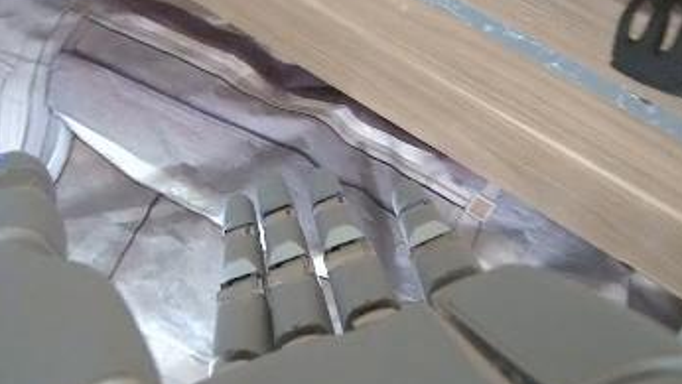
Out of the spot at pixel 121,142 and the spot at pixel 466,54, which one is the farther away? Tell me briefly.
The spot at pixel 121,142 lies farther out.
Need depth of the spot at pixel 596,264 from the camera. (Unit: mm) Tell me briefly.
555 millimetres from the camera.
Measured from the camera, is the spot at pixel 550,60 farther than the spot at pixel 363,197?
no
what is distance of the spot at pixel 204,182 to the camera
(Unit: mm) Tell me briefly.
About 547 millimetres from the camera.
